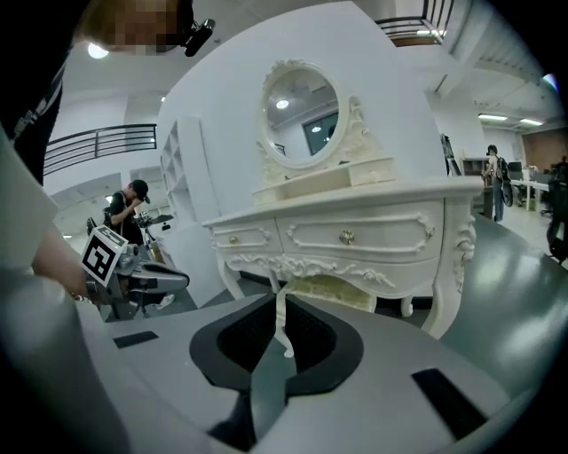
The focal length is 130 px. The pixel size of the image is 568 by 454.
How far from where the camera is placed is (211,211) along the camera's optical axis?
1.215m

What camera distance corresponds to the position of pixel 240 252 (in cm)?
51.6

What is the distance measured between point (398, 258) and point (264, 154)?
0.813 metres

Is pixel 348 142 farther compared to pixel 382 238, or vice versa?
pixel 348 142

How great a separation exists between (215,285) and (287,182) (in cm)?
121.6

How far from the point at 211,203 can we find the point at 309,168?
1017 millimetres

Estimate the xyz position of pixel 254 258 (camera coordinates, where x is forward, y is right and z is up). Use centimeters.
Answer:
(48.3, -10.8, -11.7)

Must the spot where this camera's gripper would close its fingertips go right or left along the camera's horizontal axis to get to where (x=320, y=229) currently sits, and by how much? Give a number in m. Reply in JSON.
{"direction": "right", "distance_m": 0.093}

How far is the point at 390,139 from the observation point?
0.392 metres

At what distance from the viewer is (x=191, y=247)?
1052 mm

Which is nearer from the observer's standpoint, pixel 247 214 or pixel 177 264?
pixel 247 214

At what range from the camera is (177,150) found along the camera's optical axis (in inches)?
41.11

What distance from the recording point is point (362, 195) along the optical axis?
22.0cm

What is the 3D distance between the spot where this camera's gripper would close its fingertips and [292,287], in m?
0.443

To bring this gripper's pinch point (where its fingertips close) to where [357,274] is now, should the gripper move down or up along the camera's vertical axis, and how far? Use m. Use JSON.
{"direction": "down", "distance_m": 0.055}

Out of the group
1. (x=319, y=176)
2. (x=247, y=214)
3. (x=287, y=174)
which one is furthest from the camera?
(x=287, y=174)

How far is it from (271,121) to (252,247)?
75.4 cm

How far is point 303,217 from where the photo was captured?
323 mm

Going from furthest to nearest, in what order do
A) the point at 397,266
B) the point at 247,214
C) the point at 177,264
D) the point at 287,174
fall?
the point at 177,264
the point at 287,174
the point at 247,214
the point at 397,266

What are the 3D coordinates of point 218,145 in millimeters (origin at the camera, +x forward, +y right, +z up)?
(997, -561, 705)

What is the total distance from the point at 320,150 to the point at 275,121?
1.180 ft

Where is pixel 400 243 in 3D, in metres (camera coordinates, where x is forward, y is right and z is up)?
(0.203, 0.219, -0.031)

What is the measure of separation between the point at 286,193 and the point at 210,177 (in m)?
0.941

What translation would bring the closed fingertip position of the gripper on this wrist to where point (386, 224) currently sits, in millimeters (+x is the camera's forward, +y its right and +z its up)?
(105, 197, 57)

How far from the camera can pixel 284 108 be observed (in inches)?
24.74

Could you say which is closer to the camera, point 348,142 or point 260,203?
point 348,142

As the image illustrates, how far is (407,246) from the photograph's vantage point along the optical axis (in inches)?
7.73
